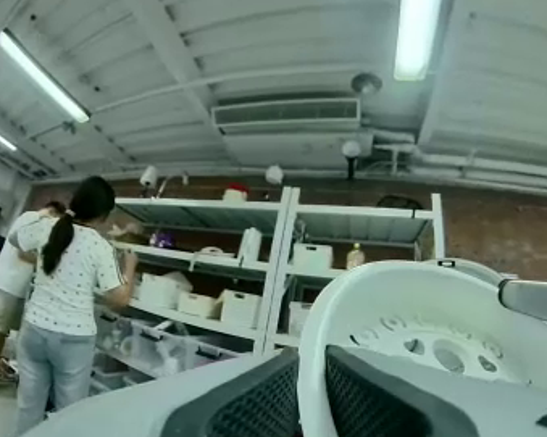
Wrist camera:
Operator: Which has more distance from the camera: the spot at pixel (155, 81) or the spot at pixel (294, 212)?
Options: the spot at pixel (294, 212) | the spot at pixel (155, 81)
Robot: the spot at pixel (155, 81)
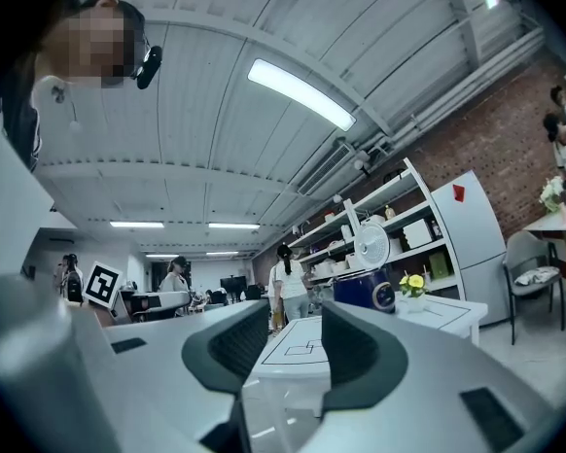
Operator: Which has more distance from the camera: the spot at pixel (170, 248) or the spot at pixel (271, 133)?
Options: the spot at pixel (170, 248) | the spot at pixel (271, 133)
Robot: the spot at pixel (170, 248)
